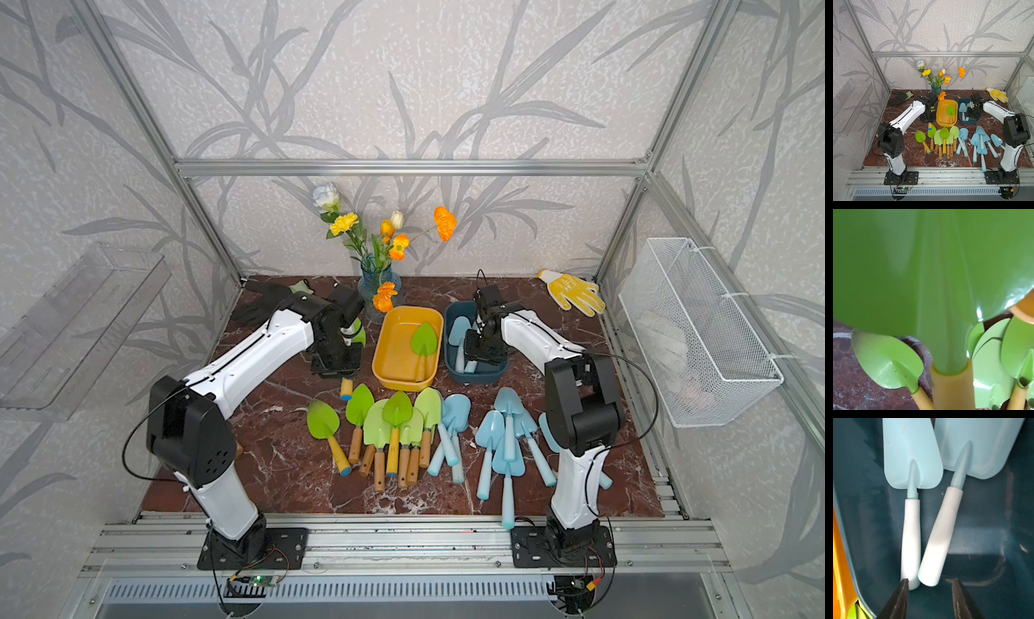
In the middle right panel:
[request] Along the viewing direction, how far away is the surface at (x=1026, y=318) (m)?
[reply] It's roughly 0.135 meters from the lens.
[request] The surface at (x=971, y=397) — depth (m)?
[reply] Maybe 0.065 meters.
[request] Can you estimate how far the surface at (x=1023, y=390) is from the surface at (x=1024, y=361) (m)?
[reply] About 0.041 meters.
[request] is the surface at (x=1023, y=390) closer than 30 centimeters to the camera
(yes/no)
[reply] yes
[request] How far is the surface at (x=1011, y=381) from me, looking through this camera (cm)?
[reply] Approximately 21.2 centimeters.
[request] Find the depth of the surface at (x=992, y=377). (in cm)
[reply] It's 21.0 centimeters away.
